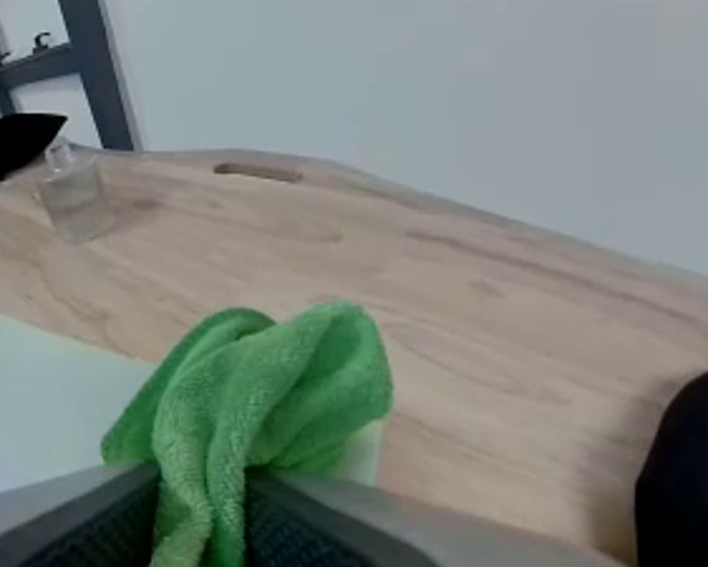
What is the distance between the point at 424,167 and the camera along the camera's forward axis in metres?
0.758

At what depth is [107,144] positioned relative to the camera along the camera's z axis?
98.3 cm

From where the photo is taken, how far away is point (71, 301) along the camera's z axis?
243mm

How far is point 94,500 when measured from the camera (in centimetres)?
6.3

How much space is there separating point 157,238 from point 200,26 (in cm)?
71.3

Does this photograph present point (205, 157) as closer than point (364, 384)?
No

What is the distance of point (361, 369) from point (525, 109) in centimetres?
65.3

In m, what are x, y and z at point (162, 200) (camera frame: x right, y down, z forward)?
(-0.205, -0.094, 0.375)

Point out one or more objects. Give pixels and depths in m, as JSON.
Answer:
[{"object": "cloth", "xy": [253, 399], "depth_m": 0.099}]

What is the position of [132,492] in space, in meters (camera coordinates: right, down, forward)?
(-0.049, 0.051, 0.073)

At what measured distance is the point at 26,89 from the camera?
104.6cm

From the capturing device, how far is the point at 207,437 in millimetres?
97

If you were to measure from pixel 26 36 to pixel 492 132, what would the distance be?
63.39 inches

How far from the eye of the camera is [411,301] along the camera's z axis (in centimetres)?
27.2

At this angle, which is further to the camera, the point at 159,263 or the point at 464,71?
the point at 464,71

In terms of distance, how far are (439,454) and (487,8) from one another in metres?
0.644

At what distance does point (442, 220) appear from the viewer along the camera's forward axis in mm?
355

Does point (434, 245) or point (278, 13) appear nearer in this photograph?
point (434, 245)
